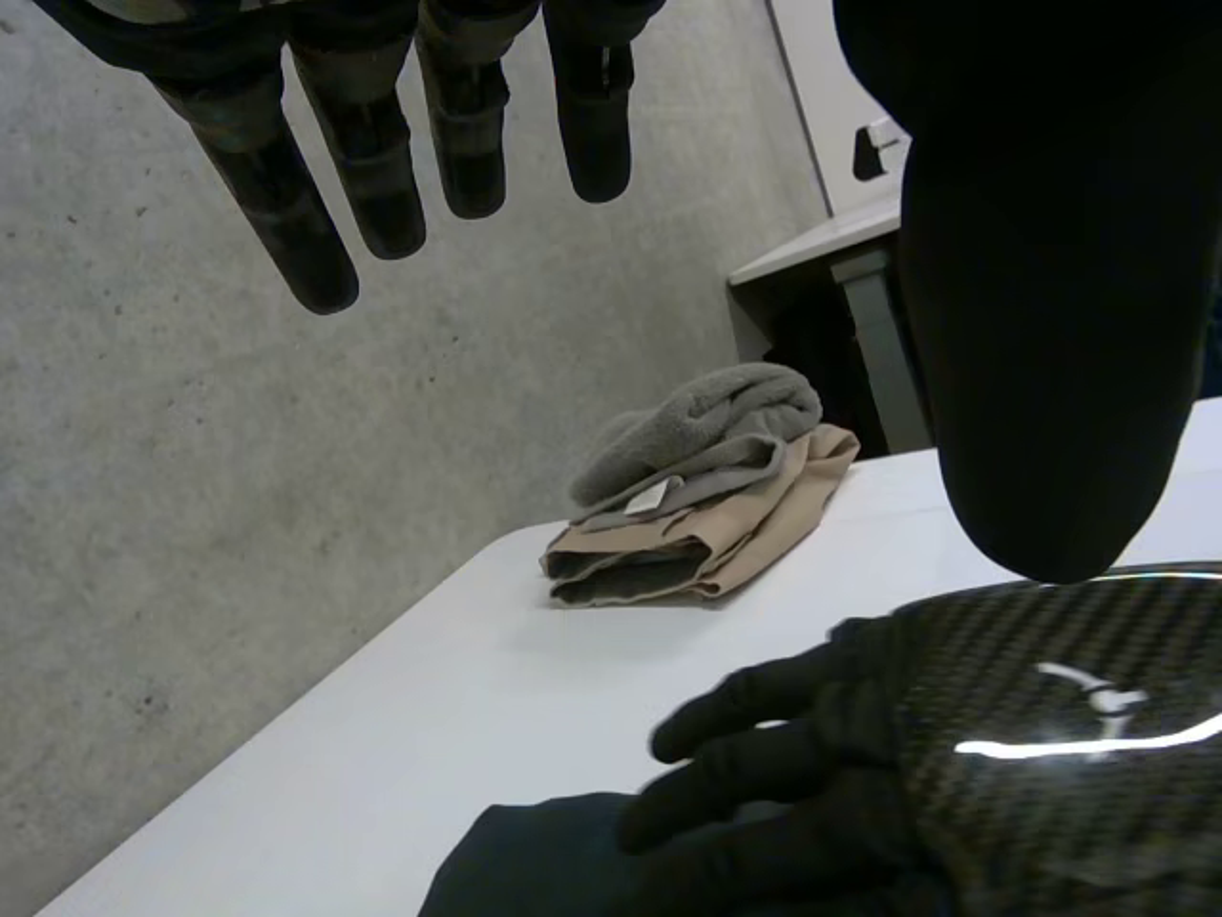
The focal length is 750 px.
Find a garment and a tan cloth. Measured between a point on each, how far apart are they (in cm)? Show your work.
Garment: pixel (718, 434), depth ≈ 58.1 cm
Tan cloth: pixel (701, 553), depth ≈ 54.1 cm
Gap in the image plane ≈ 8.9 cm
Depth gap = 58.1 − 54.1 = 4.0 cm
Distance = √(gap in the image plane² + depth gap²) = √(8.9² + 4.0²) = 9.8 cm
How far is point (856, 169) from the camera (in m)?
1.871
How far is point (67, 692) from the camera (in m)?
0.539
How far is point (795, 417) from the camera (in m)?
0.620
